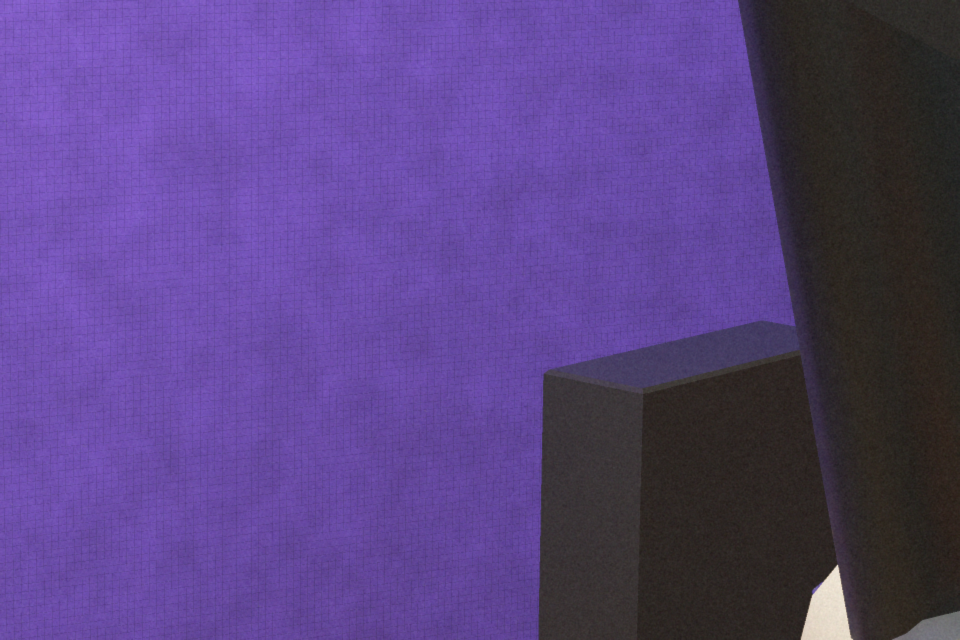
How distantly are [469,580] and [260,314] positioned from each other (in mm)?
419

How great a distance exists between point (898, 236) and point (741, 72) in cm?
278.2

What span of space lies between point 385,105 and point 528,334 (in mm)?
325

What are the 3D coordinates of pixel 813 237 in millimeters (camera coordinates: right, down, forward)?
(98, -24, 947)

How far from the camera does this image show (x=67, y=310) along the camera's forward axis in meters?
3.365

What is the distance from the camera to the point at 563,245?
362.8 centimetres

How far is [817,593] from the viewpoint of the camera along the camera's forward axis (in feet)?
3.443

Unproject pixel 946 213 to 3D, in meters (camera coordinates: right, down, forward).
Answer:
(0.135, -0.031, 0.928)

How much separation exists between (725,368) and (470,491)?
780 mm

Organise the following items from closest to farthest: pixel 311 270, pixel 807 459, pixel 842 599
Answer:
1. pixel 842 599
2. pixel 807 459
3. pixel 311 270

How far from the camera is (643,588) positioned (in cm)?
285.3

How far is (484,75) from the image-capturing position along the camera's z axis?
3.541 meters

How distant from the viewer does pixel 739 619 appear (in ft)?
9.743

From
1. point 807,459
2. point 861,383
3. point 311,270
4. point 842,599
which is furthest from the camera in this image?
point 311,270

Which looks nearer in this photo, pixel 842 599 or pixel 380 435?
pixel 842 599

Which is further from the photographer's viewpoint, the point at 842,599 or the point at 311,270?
the point at 311,270

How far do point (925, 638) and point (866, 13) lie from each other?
0.612 ft

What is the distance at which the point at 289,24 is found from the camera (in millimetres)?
3422

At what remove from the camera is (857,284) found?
3.084ft

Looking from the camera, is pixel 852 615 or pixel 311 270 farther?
pixel 311 270

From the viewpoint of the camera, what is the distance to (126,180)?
3369 millimetres

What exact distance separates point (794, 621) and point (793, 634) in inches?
0.50

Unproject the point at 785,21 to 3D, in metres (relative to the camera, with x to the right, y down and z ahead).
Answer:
(0.089, -0.086, 0.930)
